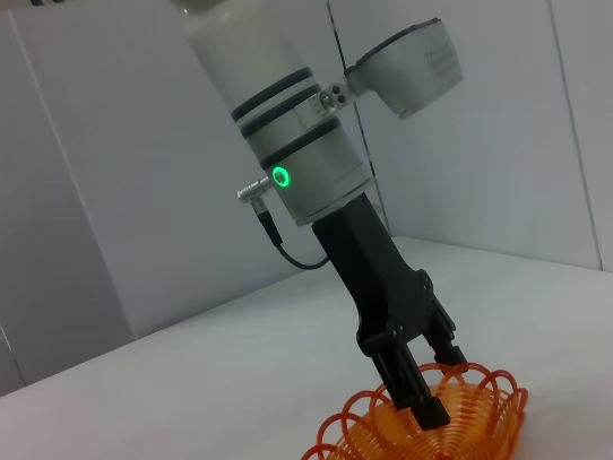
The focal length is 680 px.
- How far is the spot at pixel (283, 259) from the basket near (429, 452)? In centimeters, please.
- 57.0 cm
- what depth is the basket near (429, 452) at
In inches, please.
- 18.1 in
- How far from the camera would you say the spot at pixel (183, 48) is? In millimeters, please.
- 921 mm
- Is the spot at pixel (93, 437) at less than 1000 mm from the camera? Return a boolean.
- True
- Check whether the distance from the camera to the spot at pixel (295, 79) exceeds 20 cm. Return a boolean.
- True
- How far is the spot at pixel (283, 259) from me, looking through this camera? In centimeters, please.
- 100.7 cm
